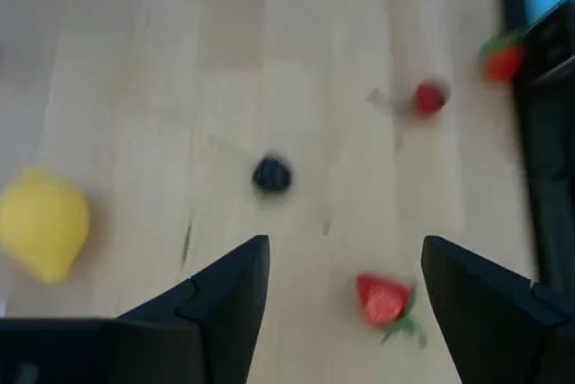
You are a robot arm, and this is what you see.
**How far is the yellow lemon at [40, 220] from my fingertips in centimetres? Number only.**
15.6

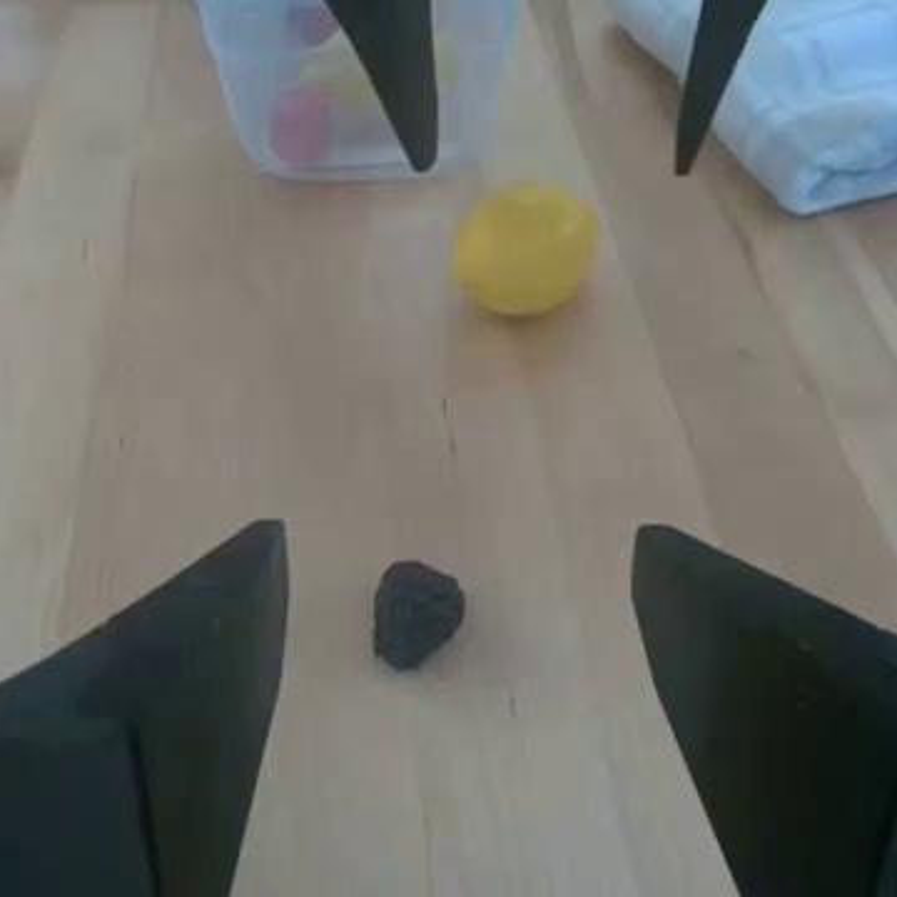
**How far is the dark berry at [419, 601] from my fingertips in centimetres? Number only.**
10.2

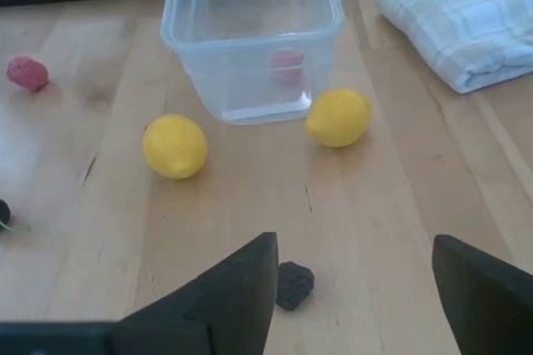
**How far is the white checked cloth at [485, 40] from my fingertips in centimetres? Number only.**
28.3

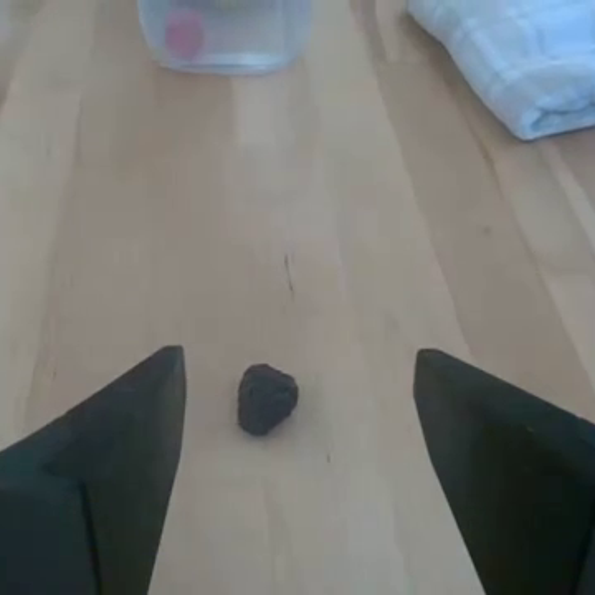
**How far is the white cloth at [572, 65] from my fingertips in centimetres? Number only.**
29.7

